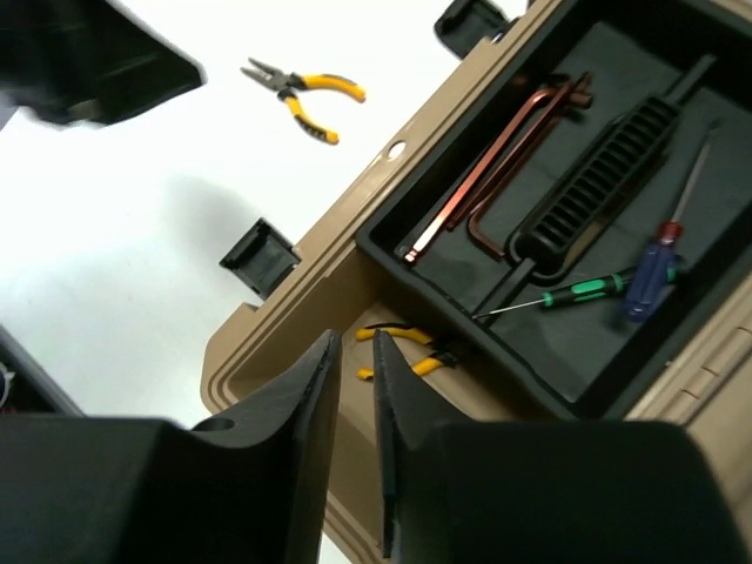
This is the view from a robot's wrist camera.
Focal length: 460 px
How far am I from the black tray seen at [585, 361], measured at the fingertips, in centimeters?
Answer: About 23.3 cm.
How far am I from the screwdriver seen at [643, 294], measured at the fingertips, in centimeters?
Answer: About 22.7 cm.
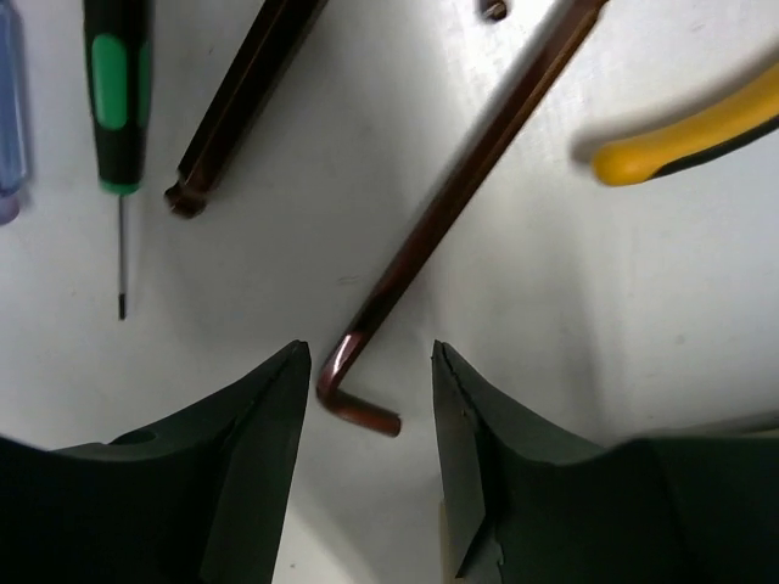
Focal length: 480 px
How far am I from the brown hex key seen at [569, 29], measured at the fingertips, in centimeters?
Answer: About 10.1 cm.
How far am I from the black-and-green screwdriver, measured at the fingertips, in centimeters?
Answer: About 10.4 cm.
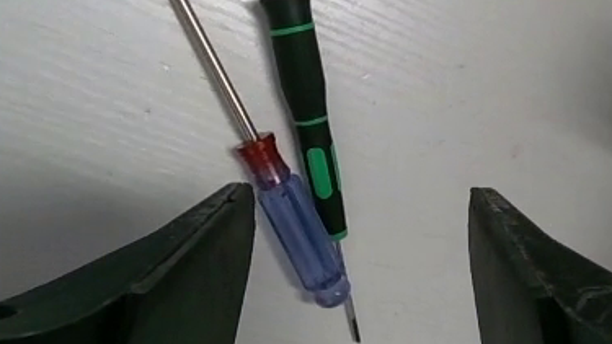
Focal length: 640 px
How far am I from the black-and-green screwdriver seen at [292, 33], measured at the fingertips, in centimeters?
Answer: About 9.6 cm.
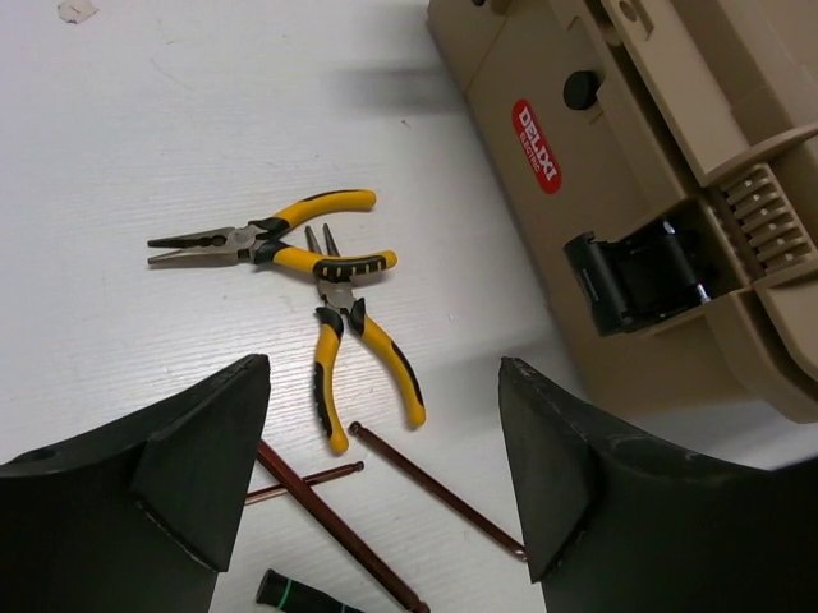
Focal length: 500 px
How far am I from the pliers seen at [336, 293], measured at the fingertips, in centimeters?
Answer: About 20.7 cm.
